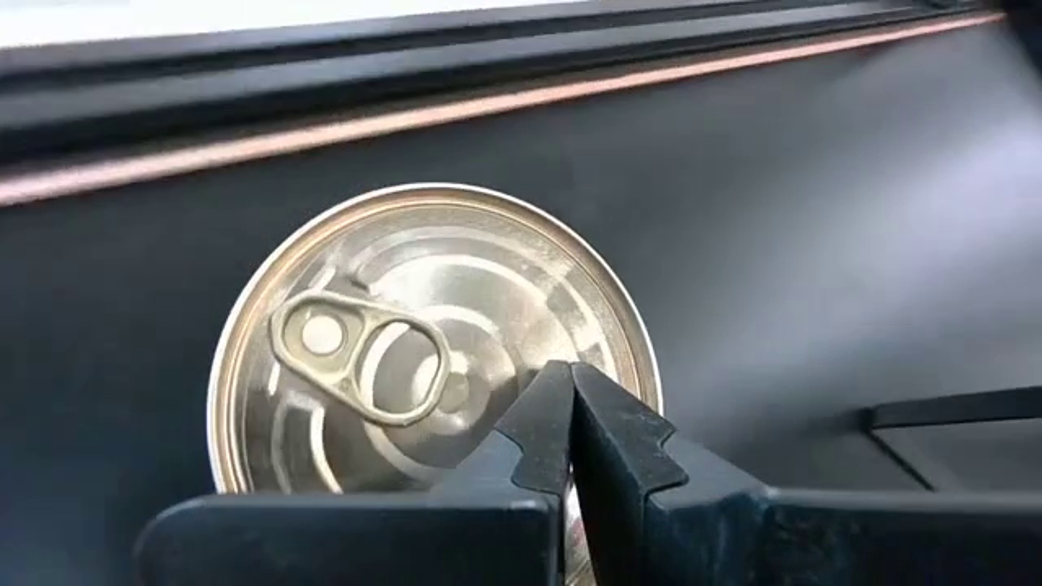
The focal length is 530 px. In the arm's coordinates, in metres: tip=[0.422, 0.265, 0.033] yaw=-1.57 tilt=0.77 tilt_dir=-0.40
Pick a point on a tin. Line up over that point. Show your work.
Tin: pixel (432, 358)
Where the gripper would land: (509, 414)
Gap right in the image ≈ -0.027 m
Gap up in the image ≈ 0.007 m
Image right, in the arm's axes = (cos(yaw), sin(yaw)) = (cos(-1.57), sin(-1.57)) = (0.001, -1.000)
Image up, in the arm's axes = (-sin(yaw), cos(yaw)) = (1.000, 0.001)
Move = gap right × image right + gap up × image up = -0.027 × (0.001, -1.000) + 0.007 × (1.000, 0.001) = (0.007, 0.027) m
Goal = tip + move = (0.422, 0.265) + (0.007, 0.027) = (0.429, 0.292) m
Distance to move = √(0.007² + 0.027²) = 0.028 m
Lined up before moving (within 0.02 m)? 0.028 ≥ 0.02, so no
